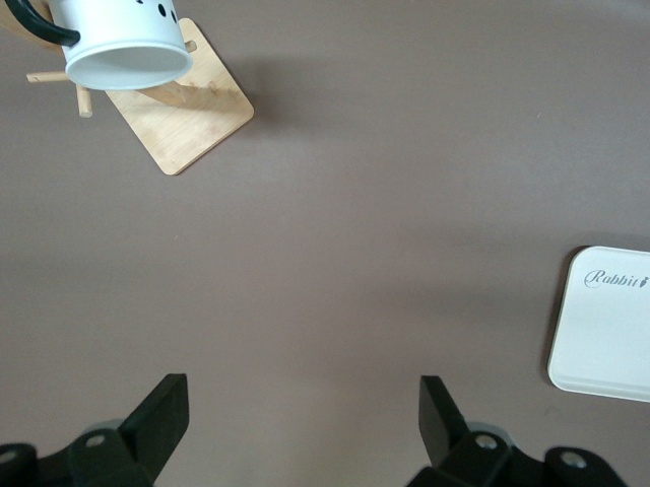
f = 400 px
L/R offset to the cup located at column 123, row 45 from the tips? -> left by 13.4 centimeters
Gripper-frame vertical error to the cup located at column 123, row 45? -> up by 19.4 centimeters
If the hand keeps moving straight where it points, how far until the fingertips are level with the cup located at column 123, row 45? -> 12.7 centimeters
